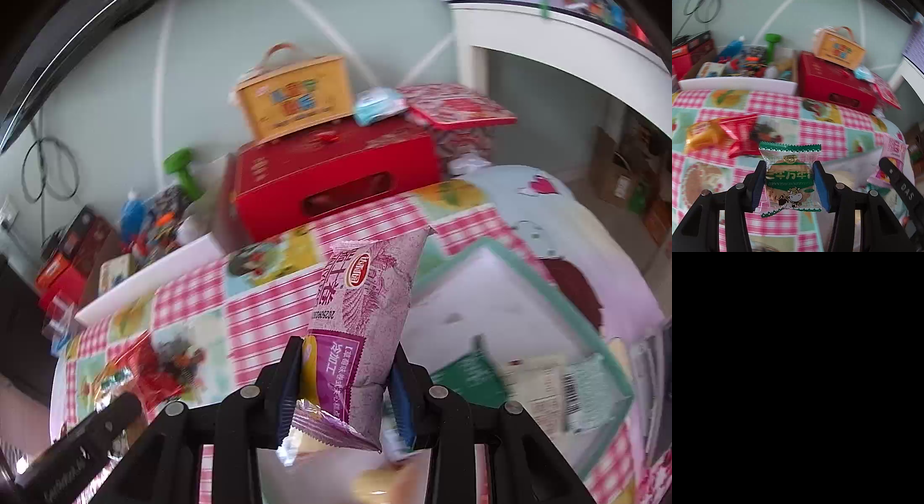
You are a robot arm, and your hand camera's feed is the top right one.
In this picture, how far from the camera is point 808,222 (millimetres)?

169 millimetres

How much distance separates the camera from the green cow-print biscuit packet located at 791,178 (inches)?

4.0 inches

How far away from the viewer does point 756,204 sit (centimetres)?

6.5 centimetres

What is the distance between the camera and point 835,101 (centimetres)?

42.3 centimetres

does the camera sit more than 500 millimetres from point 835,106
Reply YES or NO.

NO

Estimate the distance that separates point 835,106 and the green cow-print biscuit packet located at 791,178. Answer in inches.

11.7 inches

